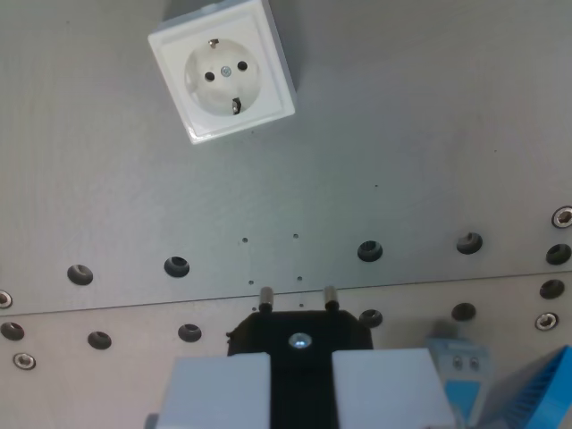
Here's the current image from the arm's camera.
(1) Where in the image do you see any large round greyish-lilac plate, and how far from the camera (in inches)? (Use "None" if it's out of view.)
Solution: None
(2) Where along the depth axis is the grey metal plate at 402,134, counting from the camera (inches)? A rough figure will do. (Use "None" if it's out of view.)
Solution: 14 inches.
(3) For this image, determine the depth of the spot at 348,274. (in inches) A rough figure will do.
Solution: Looks like 16 inches.
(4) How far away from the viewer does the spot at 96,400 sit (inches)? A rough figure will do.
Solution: I'd say 18 inches.
